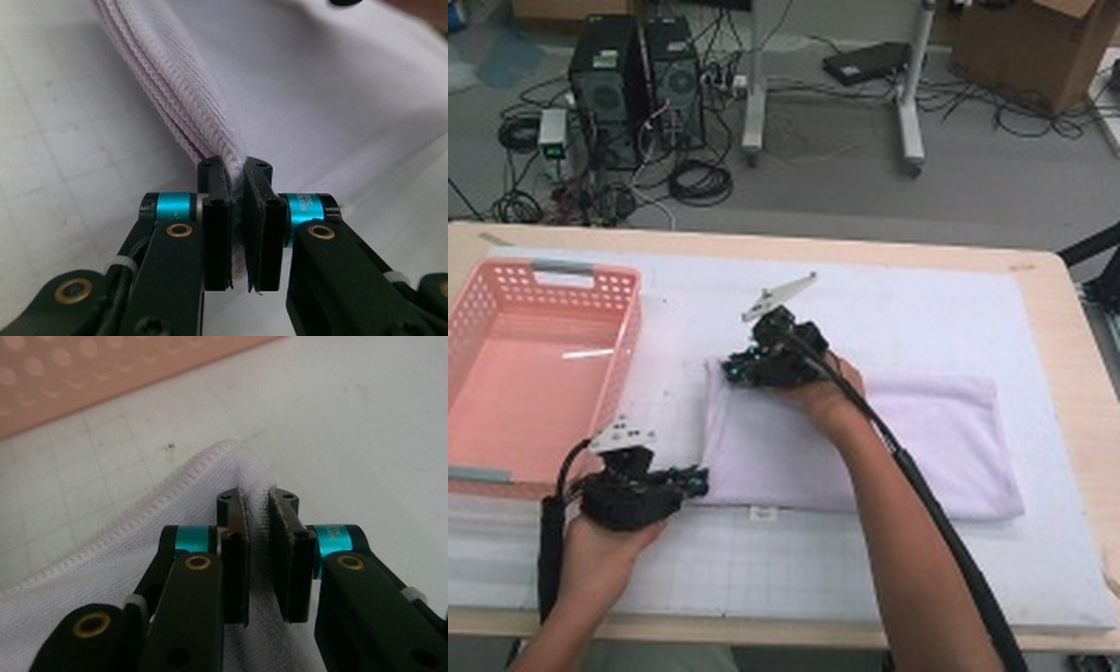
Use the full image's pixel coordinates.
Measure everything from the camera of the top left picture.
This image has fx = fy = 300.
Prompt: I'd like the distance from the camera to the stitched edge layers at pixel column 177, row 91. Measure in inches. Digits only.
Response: 4.2

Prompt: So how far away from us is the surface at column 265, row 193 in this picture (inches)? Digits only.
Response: 3.1

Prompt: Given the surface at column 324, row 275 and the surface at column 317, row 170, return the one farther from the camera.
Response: surface at column 317, row 170

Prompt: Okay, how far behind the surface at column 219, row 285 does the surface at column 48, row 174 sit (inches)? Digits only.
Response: 1.2

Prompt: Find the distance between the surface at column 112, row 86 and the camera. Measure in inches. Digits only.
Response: 5.6

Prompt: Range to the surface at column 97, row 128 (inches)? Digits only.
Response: 5.0

